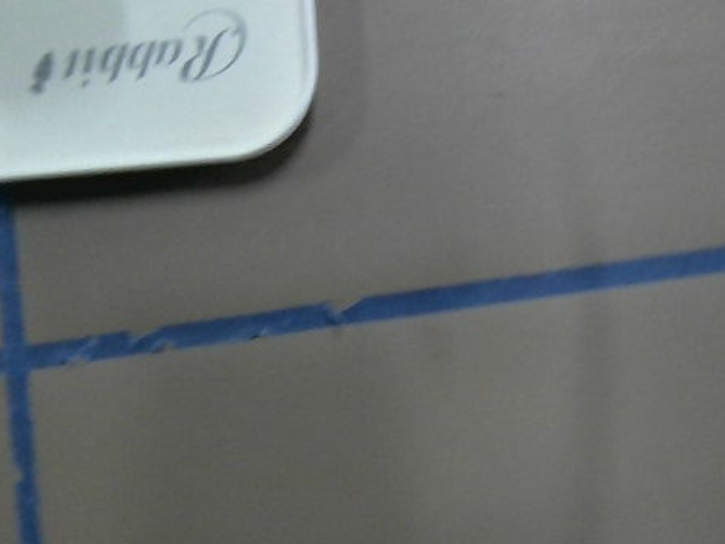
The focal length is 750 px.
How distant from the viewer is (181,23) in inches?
12.07

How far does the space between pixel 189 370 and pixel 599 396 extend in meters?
0.163

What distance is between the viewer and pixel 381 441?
29.4 centimetres

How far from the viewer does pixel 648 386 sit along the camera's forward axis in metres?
0.286

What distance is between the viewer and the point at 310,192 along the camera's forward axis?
0.302 m

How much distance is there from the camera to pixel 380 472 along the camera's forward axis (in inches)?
11.54

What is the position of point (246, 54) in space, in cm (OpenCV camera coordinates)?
(-4.6, -8.7, 30.4)

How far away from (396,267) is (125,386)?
11.9 centimetres

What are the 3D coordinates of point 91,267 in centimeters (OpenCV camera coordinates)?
(-10.9, -0.2, 30.9)

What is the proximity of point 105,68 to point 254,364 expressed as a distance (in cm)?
13.3

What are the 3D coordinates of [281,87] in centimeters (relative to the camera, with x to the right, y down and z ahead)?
(-3.2, -7.4, 30.2)

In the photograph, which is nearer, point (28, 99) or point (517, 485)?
point (517, 485)

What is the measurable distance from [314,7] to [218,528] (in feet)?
0.696

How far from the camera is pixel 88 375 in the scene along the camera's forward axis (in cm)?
30.6

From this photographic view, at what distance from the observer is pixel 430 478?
0.955 feet

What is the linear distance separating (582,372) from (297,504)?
12.3 cm

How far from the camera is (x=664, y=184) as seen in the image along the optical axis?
290 mm

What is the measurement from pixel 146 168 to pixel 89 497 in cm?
13.4

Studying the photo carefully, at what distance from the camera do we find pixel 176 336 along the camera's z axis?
0.997 feet
